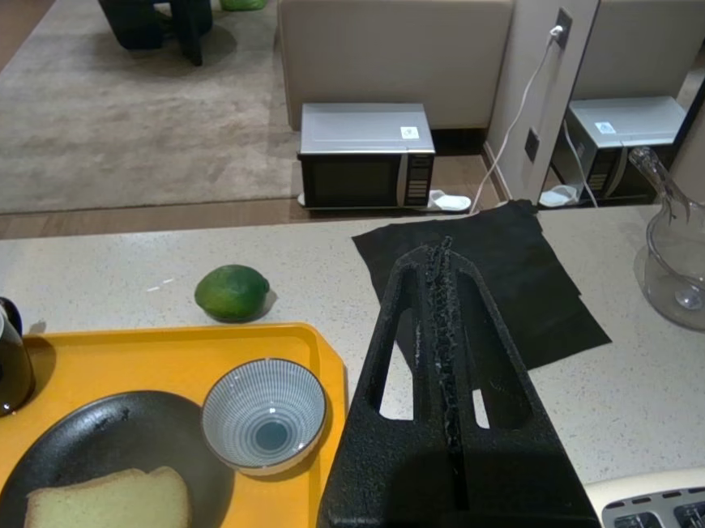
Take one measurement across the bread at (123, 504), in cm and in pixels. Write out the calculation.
Actual span ≈ 14.2 cm
Opposite edges: (28, 501), (191, 507)
Apparent span = √((191 - 28)² + (507 - 501)²) = 163 px
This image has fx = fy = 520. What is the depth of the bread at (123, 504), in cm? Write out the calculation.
Distance from the camera = focal length × actual span / apparent span = 520 × 14.2 / 163 = 45.3 cm
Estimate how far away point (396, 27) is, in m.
1.843
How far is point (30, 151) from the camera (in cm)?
219.4
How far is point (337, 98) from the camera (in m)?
2.015
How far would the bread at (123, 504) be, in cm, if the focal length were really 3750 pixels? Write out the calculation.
Distance from the camera = focal length × actual span / apparent span = 3750 × 14.2 / 163 = 326.7 cm
